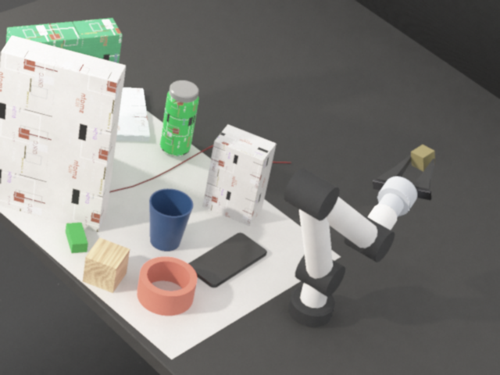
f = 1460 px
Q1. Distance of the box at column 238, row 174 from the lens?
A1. around 2.71 metres

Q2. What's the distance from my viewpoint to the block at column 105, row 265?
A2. around 2.54 metres

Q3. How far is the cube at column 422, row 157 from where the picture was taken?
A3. around 2.71 metres

